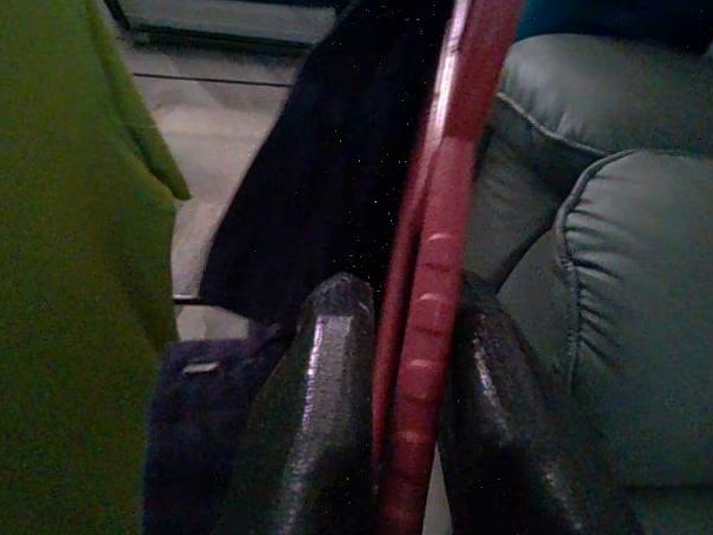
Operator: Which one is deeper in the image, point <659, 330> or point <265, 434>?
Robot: point <659, 330>
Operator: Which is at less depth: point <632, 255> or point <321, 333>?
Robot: point <321, 333>
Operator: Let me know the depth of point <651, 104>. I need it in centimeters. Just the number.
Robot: 38
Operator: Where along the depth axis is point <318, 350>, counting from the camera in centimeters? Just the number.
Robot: 7
